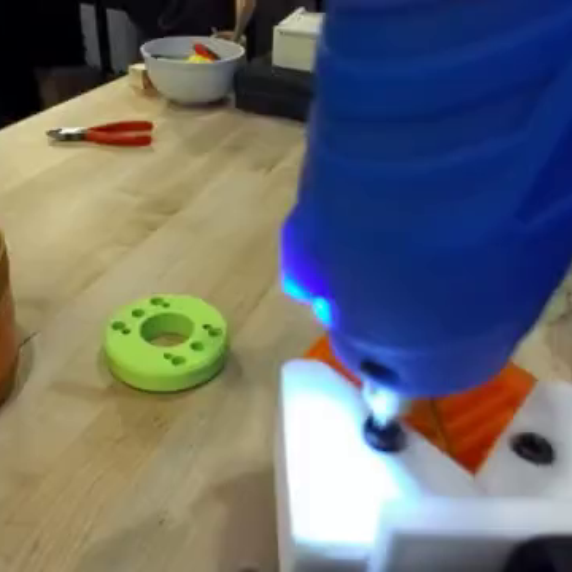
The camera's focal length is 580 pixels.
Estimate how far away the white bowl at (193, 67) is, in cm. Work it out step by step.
True span ≈ 12.6 cm
Edge pixels: (146, 70), (235, 70)
Span in the image = 235 - 146 = 89 px
Depth = focal length × true span / span in the image = 580 × 12.6 / 89 = 82.1 cm
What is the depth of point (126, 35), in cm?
257.1
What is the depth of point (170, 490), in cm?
32.6
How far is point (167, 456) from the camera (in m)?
0.344
